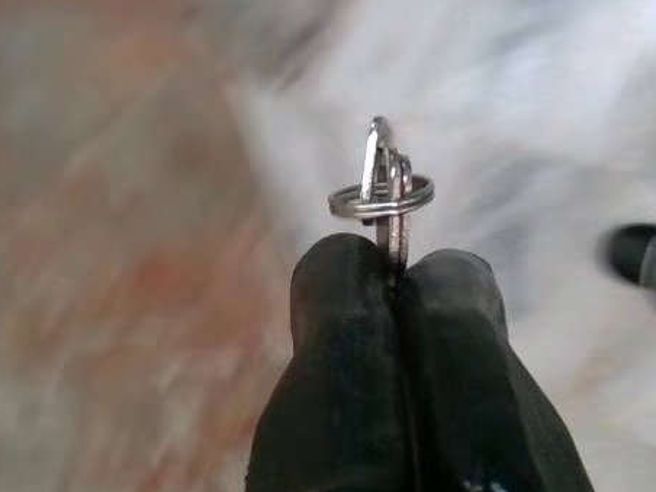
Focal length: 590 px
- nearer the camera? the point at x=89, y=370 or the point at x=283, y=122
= point at x=89, y=370
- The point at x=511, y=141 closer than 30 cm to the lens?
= No
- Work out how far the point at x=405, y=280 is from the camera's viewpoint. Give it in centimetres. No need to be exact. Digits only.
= 9
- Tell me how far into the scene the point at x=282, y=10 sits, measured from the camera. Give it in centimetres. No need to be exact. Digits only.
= 83
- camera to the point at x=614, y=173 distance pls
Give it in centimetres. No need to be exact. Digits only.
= 64
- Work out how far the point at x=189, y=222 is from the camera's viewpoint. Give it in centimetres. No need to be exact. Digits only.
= 45
